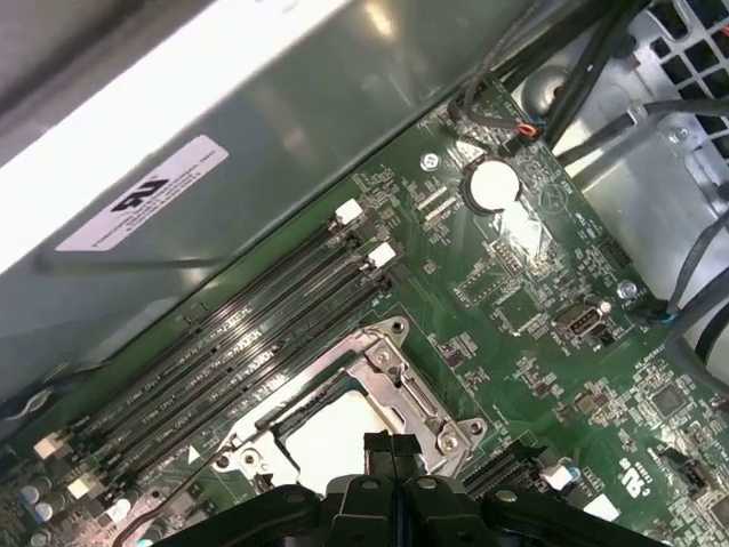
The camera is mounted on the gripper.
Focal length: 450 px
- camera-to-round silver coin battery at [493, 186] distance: 7.3 in
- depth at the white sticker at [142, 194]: 3.0 in
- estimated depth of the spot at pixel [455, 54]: 5.6 in
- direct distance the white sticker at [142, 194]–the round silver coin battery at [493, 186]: 5.7 in
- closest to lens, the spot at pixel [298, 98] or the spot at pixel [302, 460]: The spot at pixel [298, 98]
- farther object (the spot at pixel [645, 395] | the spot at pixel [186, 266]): The spot at pixel [645, 395]
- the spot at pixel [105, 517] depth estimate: 7.6 in
